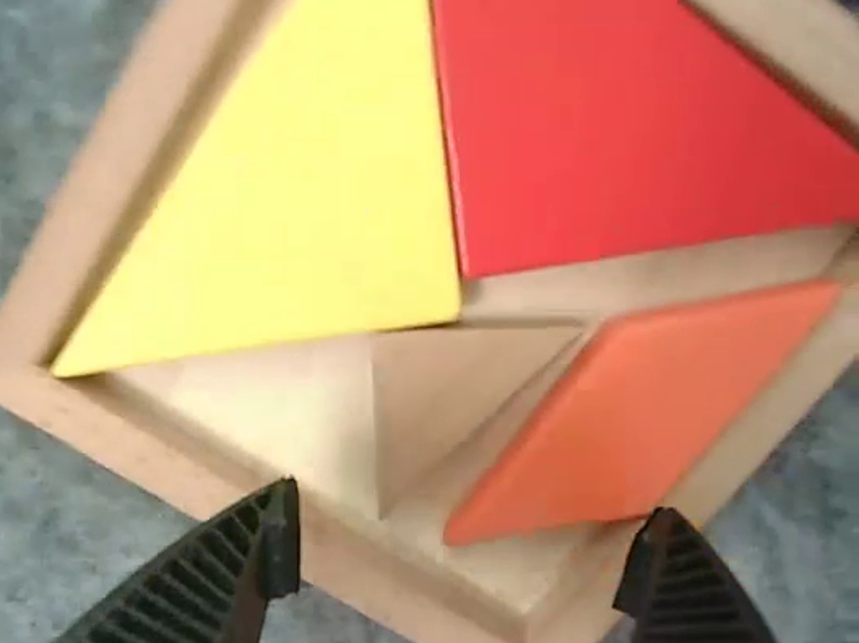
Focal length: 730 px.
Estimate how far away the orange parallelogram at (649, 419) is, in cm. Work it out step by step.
Actual span: about 2.7 cm
Opposite edges: (578, 354), (694, 461)
Span in the image = sqrt((694 - 578)^2 + (461 - 354)^2) = 158 px
Depth = focal length * actual span / span in the image = 730 * 2.7 / 158 = 12.5 cm
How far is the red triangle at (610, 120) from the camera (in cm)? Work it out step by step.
Actual span: about 5.1 cm
Opposite edges: (448, 140), (795, 98)
Span in the image = sqrt((795 - 448)^2 + (140 - 98)^2) = 350 px
Depth = focal length * actual span / span in the image = 730 * 5.1 / 350 = 10.6 cm
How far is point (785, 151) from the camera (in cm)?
11.0
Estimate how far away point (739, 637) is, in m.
0.092
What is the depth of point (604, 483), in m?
0.127
